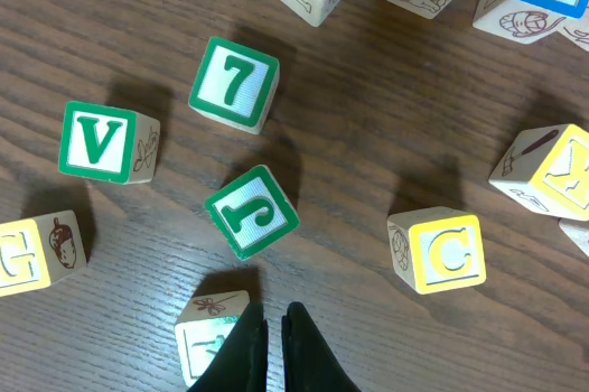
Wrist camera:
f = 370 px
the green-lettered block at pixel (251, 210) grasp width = 3.0 centimetres
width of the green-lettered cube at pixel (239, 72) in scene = 3.2 centimetres
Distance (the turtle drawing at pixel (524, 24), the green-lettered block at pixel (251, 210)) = 14.3 centimetres
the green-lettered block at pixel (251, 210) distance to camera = 15.0 centimetres
